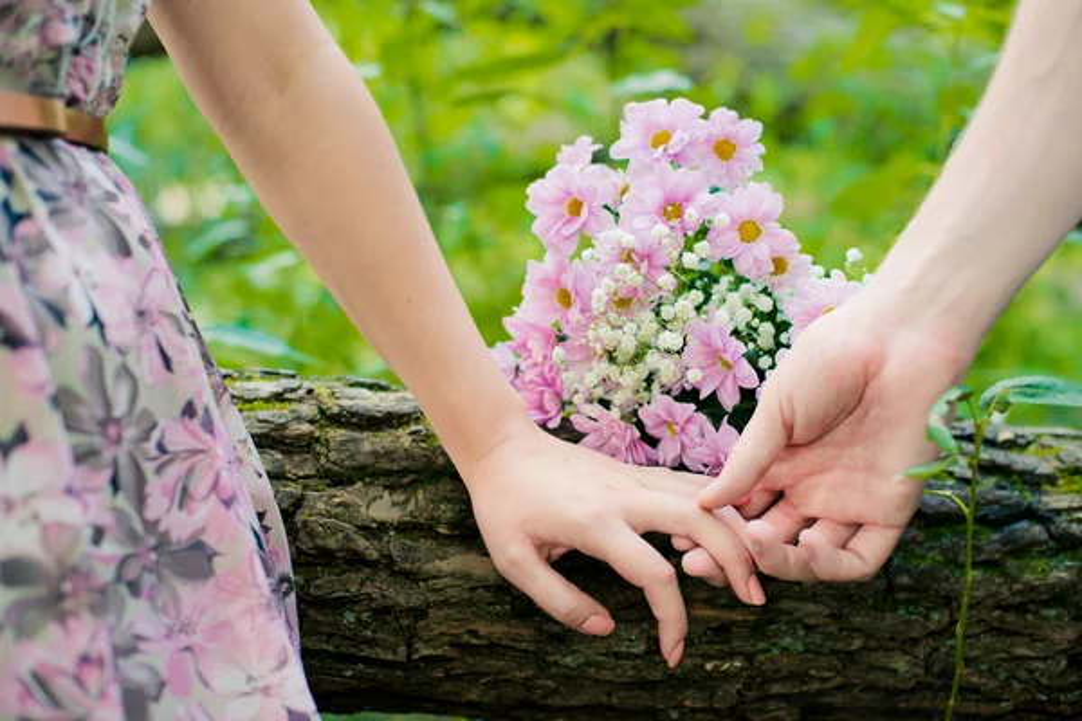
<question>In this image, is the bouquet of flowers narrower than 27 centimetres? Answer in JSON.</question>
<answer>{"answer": true}</answer>
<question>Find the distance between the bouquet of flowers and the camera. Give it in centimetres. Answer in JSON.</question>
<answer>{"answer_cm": 94.5}</answer>
